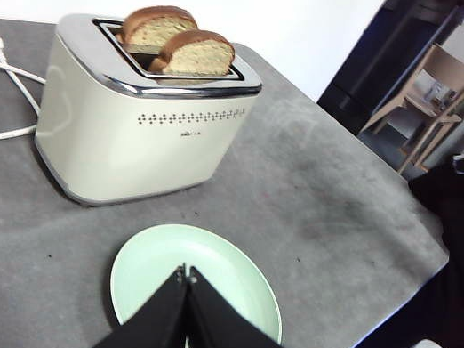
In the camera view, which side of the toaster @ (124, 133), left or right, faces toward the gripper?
right
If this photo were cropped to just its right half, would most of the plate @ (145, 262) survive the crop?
no
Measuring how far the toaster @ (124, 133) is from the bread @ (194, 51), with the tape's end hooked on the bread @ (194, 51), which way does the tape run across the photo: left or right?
left
